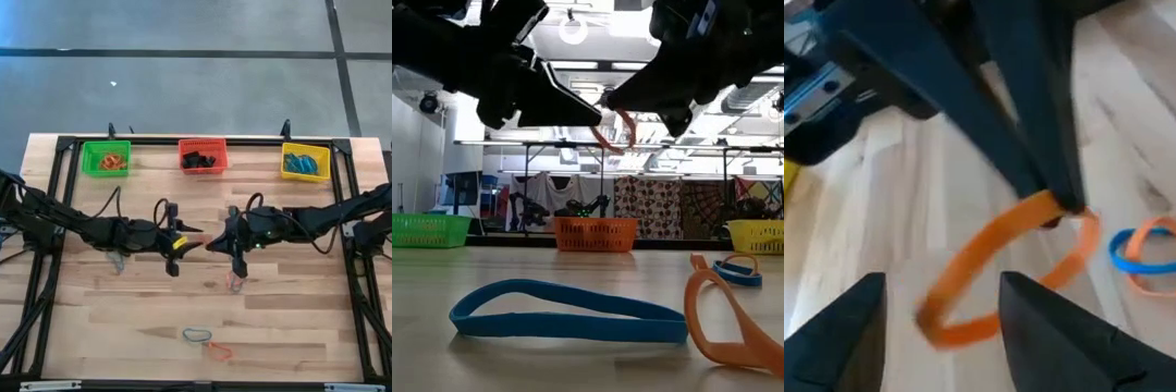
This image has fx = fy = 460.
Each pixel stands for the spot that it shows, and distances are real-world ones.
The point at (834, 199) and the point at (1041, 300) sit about three hundred eighty-four millimetres from each other.
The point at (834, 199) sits four hundred forty millimetres from the camera.
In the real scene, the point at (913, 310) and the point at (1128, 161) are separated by one hundred seventy-seven millimetres, point to point.
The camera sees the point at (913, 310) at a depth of three hundred one millimetres.
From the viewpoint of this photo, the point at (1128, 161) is three hundred twenty-nine millimetres away.
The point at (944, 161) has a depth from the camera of four hundred thirteen millimetres.
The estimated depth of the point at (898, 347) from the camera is two hundred eighty-four millimetres.
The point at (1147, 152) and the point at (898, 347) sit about two hundred ten millimetres from each other.
